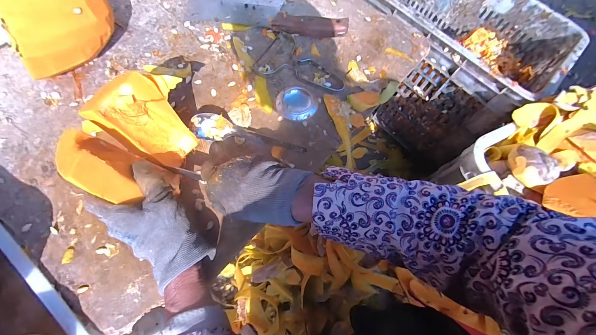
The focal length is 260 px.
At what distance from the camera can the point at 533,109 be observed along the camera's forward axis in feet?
1.28

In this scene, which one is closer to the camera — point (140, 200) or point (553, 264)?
point (553, 264)

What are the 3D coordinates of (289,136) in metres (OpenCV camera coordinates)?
(-0.012, -0.045, 0.372)

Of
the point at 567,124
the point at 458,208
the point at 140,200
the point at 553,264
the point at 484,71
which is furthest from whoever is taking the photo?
the point at 484,71

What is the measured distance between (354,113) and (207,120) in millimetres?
217

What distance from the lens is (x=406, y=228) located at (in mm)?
218

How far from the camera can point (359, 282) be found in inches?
18.14

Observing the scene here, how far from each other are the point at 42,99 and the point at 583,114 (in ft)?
2.67

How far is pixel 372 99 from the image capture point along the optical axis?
1.305 feet

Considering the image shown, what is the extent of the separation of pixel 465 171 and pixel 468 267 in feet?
0.75

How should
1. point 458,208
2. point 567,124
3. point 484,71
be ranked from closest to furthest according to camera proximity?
point 458,208 → point 567,124 → point 484,71

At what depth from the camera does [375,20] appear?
0.48 m

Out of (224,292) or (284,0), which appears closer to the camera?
(284,0)

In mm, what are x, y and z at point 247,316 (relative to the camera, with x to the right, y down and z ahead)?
(-101, 298, 511)

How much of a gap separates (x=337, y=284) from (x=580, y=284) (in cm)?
37.0

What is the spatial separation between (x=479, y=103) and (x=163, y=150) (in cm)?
55.2

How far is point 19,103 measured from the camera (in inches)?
15.04

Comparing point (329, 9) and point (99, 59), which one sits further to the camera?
point (329, 9)

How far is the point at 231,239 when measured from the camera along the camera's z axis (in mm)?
323

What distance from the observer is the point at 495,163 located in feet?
1.34

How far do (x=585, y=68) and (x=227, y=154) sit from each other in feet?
4.16

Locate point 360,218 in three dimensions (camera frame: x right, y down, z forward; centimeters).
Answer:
(5.6, 4.5, 22.7)

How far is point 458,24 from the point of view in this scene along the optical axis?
723 mm
